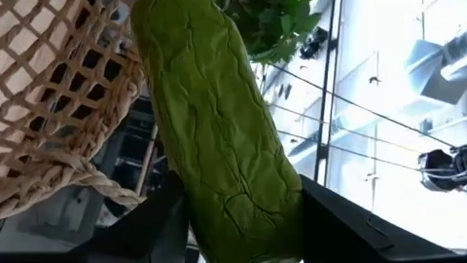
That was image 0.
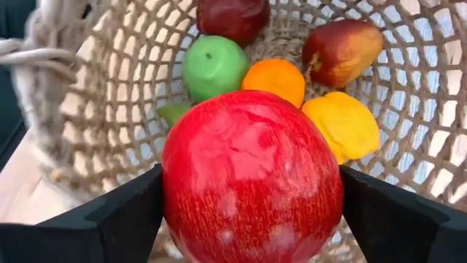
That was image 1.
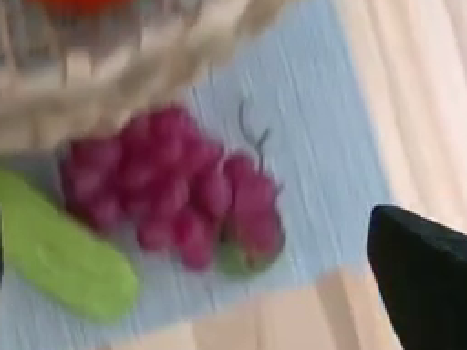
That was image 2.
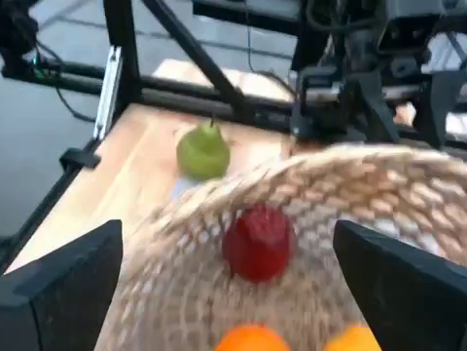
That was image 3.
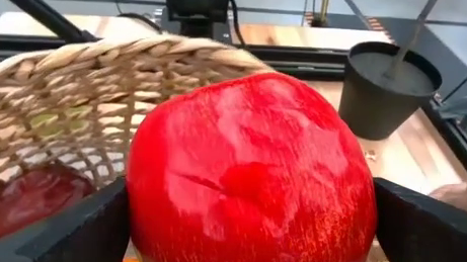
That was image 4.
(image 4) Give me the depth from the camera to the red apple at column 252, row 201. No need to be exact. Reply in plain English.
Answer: 8 centimetres or so.
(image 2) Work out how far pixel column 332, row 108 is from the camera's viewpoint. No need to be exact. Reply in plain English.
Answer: That's 37 centimetres.
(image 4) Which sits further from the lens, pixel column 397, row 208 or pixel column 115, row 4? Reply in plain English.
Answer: Pixel column 115, row 4, by depth.
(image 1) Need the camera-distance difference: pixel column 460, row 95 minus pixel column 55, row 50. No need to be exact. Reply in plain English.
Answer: Just about 7 centimetres.
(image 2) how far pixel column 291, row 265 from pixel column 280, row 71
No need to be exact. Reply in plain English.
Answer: 11 centimetres or so.
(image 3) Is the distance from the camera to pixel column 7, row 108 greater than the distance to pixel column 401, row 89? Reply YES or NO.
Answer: YES
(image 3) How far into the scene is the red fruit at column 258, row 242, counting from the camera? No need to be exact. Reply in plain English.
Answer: Around 31 centimetres.
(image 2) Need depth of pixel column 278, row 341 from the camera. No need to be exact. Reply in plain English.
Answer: Approximately 34 centimetres.
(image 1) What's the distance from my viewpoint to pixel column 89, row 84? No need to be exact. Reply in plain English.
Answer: The camera is 17 centimetres from pixel column 89, row 84.
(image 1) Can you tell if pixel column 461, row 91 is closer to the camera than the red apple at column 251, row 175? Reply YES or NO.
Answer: NO
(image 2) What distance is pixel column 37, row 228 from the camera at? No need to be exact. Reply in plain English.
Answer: Estimated at 27 centimetres.
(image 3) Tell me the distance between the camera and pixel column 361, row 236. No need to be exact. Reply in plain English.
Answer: The camera is 9 centimetres from pixel column 361, row 236.
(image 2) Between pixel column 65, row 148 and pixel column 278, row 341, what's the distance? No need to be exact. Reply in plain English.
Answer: About 16 centimetres.
